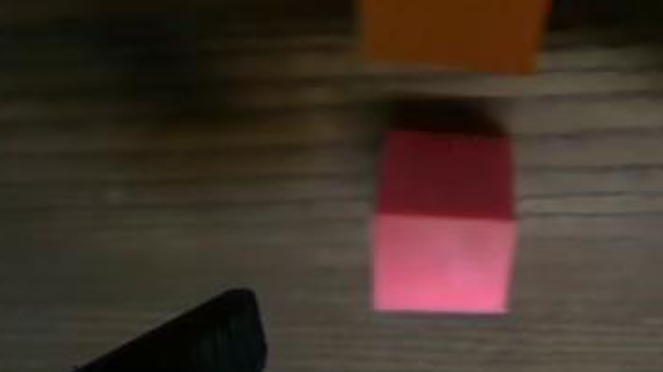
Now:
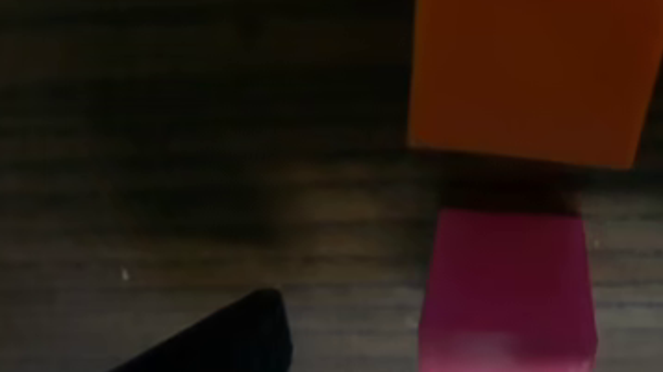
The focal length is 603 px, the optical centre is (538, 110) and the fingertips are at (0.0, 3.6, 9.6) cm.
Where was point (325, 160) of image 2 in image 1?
[291, 86]
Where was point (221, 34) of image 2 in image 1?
out of view
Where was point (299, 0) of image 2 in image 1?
out of view
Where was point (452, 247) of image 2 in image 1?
[398, 161]
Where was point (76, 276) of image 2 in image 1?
[75, 195]
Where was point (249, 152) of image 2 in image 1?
[227, 79]
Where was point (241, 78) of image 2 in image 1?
[219, 14]
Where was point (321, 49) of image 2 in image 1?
out of view
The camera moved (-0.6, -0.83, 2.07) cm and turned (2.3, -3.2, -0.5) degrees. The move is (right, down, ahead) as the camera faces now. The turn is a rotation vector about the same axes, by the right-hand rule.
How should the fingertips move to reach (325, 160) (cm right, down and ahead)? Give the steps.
Same point in image 1: (291, 86)
Lens distortion: small
With the camera's turn undone = (291, 86) rotated by (-2.3, 3.2, 0.5) degrees = (330, 109)
Parallax in y = 109 - 160 = -51 px
Pixels from centre = 109 - 110 = -1 px
Depth = (focal length * move down - pixels from centre * move ahead) / parallax = (603 * (-0.83) - (-1) * 2.07) / (-51) = (-500.49 - (-2.07)) / (-51) = -498.42 / (-51) = 9.8 cm
Right of the camera = (x - centre x) * depth / focal length = (325 - 538) * 9.8 / 603 = -3.5 cm
Down from the camera = (y - centre y) * depth / focal length = (160 - 110) * 9.8 / 603 = 0.8 cm
Offset = (right, down, depth) - fingertips = (-3.5, 0.8, 9.8) - (0.0, 3.6, 9.6) = (-3.5, -2.8, 0.2) cm
Between the fingers? no
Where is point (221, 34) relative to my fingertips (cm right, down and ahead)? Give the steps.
Same point in image 1: out of view, so can't triangulate
Estimated depth: about 8.7 cm
Right of the camera = (x - centre x) * depth / focal length = (221 - 538) * 8.7 / 603 = -4.6 cm
Down from the camera = (y - centre y) * depth / focal length = (34 - 110) * 8.7 / 603 = -1.1 cm
Offset = (right, down, depth) - fingertips = (-4.6, -1.1, 8.7) - (0.0, 3.6, 9.6) = (-4.6, -4.7, -0.9) cm
Between the fingers? no
